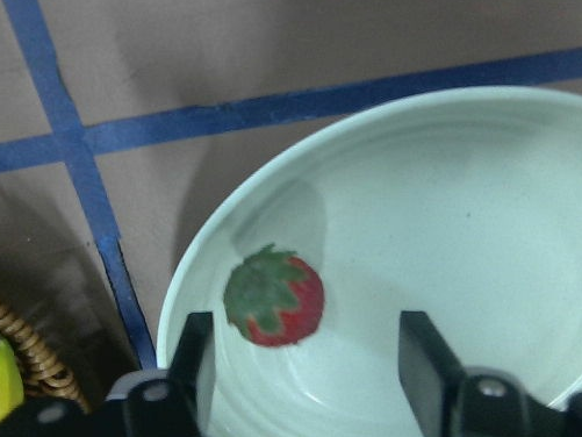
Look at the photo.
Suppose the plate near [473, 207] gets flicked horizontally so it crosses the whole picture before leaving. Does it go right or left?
left
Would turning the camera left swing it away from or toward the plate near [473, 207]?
away from
